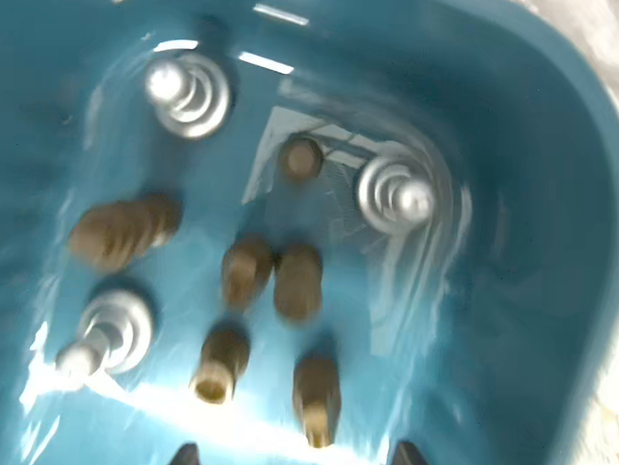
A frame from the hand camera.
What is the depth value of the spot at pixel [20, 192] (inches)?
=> 5.6 in
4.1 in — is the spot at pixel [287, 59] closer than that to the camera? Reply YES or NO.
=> NO
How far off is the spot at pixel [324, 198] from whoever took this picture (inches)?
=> 6.4 in
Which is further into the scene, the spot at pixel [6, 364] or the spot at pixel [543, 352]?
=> the spot at pixel [6, 364]
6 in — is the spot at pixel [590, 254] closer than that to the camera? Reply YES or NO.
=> YES
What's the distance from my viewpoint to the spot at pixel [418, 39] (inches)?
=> 4.8 in
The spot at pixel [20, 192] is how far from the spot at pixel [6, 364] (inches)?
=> 2.4 in
